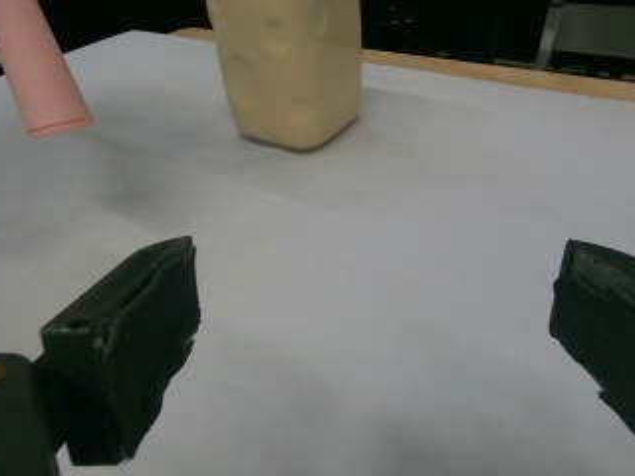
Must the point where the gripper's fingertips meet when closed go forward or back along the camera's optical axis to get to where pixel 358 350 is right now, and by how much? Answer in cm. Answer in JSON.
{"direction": "forward", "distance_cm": 7.3}

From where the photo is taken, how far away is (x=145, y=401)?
0.074 metres

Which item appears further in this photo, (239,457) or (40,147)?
(40,147)

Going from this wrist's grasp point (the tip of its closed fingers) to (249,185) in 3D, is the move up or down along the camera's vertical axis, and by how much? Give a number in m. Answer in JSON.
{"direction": "up", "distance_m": 0.044}

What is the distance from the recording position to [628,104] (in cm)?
32.9

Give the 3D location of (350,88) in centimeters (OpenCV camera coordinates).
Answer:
(2.4, -10.9, 31.2)

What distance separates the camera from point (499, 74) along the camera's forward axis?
0.446 m

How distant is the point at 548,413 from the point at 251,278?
0.473ft

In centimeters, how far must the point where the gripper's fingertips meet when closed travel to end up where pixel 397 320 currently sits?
9.1

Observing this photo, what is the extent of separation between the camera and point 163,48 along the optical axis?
0.536m

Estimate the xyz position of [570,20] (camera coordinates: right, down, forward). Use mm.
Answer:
(838, -719, 1392)

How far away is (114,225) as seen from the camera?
0.882ft

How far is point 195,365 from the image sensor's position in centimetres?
18.6

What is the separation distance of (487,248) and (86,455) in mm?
202

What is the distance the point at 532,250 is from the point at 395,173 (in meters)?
0.101

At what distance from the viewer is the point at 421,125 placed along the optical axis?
33.1 centimetres

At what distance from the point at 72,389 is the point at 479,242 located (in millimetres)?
205

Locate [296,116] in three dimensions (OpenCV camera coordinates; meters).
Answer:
(-0.014, -0.082, 0.290)

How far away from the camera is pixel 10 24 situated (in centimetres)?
20.9

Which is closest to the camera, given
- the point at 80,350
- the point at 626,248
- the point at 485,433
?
the point at 80,350

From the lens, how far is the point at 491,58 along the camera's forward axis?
156.5cm

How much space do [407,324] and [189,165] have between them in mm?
203

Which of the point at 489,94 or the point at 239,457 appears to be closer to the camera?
the point at 239,457

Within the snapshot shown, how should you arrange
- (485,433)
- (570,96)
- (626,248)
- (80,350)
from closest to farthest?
(80,350) → (485,433) → (626,248) → (570,96)

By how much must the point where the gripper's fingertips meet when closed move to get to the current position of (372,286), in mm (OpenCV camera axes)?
(15, 15, 99)

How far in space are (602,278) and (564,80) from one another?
0.430 metres

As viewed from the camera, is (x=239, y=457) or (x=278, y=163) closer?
(x=239, y=457)
